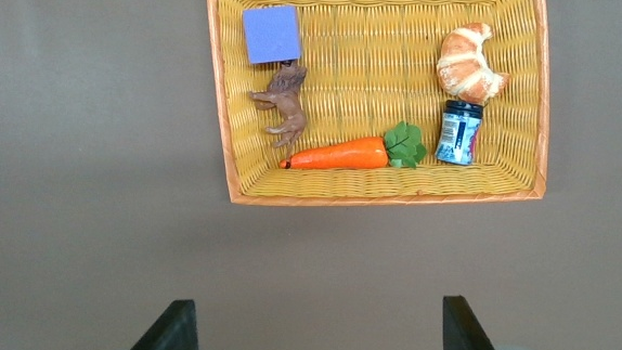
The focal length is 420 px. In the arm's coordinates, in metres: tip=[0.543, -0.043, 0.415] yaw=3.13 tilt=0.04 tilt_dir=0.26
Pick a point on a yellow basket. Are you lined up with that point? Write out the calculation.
Yellow basket: at (379, 188)
Where the gripper would land: (350, 159)
Offset right in the image ≈ 0.036 m
Offset up in the image ≈ -0.035 m
Image right, in the arm's axes = (cos(yaw), sin(yaw)) = (cos(3.13), sin(3.13)) = (-1.000, 0.012)
Image up, in the arm's axes = (-sin(yaw), cos(yaw)) = (-0.012, -1.000)
Move = offset right * image right + offset up * image up = 0.036 * (-1.000, 0.012) + (-0.035) * (-0.012, -1.000) = (-0.036, 0.035) m
Target = tip + move = (0.543, -0.043) + (-0.036, 0.035) = (0.507, -0.008) m
Length of the move = sqrt((-0.036)^2 + 0.035^2) = 0.050 m
Lined up (within 0.02 m)? 0.050 >= 0.02, so no
